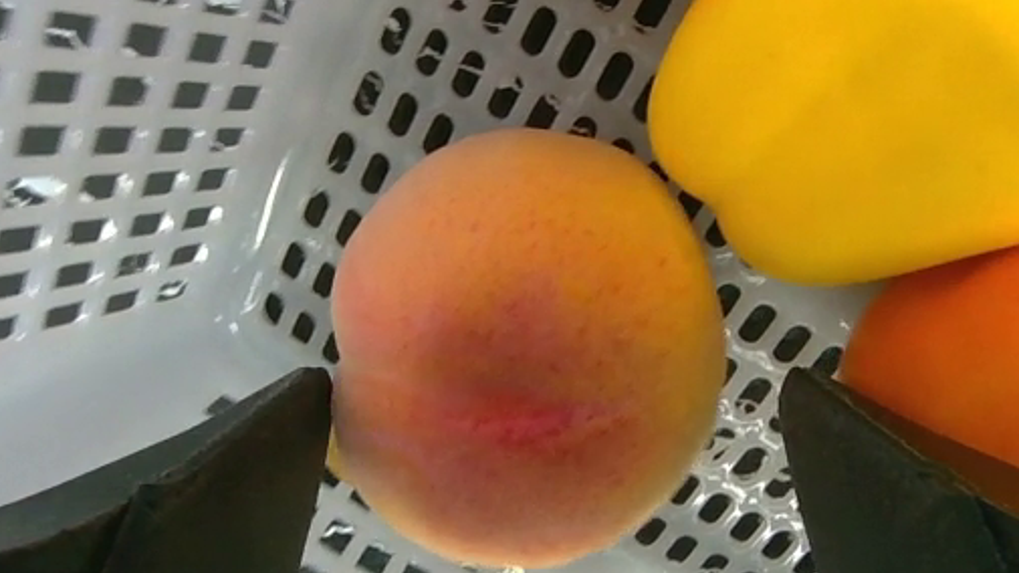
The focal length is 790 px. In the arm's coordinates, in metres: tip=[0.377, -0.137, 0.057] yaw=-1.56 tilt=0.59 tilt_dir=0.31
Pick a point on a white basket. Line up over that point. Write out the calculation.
White basket: at (194, 35)
Going straight down, the gripper lands at: (553, 390)
Error right in the image ~ -0.074 m
Error up in the image ~ 0.065 m
Image right, in the arm's axes = (cos(yaw), sin(yaw)) = (cos(-1.56), sin(-1.56)) = (0.011, -1.000)
Image up, in the arm's axes = (-sin(yaw), cos(yaw)) = (1.000, 0.011)
Move = error right * image right + error up * image up = -0.074 * (0.011, -1.000) + 0.065 * (1.000, 0.011) = (0.064, 0.075) m
Target = tip + move = (0.377, -0.137) + (0.064, 0.075) = (0.441, -0.062) m
Length of the move = sqrt(0.064**2 + 0.075**2) = 0.099 m
Lined up before the move (within 0.02 m)? 0.099 >= 0.02, so no
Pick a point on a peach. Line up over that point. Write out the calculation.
Peach: at (525, 307)
Going straight down, the gripper lands at: (553, 390)
Error right in the image ~ -0.002 m
Error up in the image ~ 0.021 m
Image right, in the arm's axes = (cos(yaw), sin(yaw)) = (cos(-1.56), sin(-1.56)) = (0.011, -1.000)
Image up, in the arm's axes = (-sin(yaw), cos(yaw)) = (1.000, 0.011)
Move = error right * image right + error up * image up = -0.002 * (0.011, -1.000) + 0.021 * (1.000, 0.011) = (0.021, 0.002) m
Target = tip + move = (0.377, -0.137) + (0.021, 0.002) = (0.398, -0.135) m
Length of the move = sqrt(0.021**2 + 0.002**2) = 0.021 m
Lined up before the move (within 0.02 m)? 0.021 >= 0.02, so no
